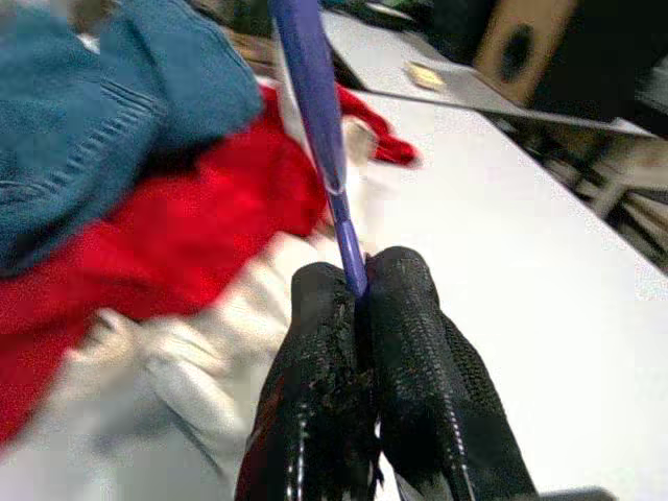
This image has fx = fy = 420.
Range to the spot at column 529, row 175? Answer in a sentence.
The camera sees the spot at column 529, row 175 at a depth of 58.9cm.
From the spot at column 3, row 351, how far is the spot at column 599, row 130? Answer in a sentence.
The spot at column 3, row 351 and the spot at column 599, row 130 sit about 102.0cm from each other.
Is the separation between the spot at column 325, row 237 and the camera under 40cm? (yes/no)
Yes.
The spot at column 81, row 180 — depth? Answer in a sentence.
Seen from the camera, the spot at column 81, row 180 lies at a depth of 19.9cm.
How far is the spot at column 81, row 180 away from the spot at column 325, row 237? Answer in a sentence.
The spot at column 81, row 180 and the spot at column 325, row 237 are 13.2cm apart.
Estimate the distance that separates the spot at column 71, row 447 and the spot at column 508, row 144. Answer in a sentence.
The distance of the spot at column 71, row 447 from the spot at column 508, row 144 is about 68.0cm.
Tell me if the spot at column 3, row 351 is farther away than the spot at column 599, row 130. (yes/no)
No.
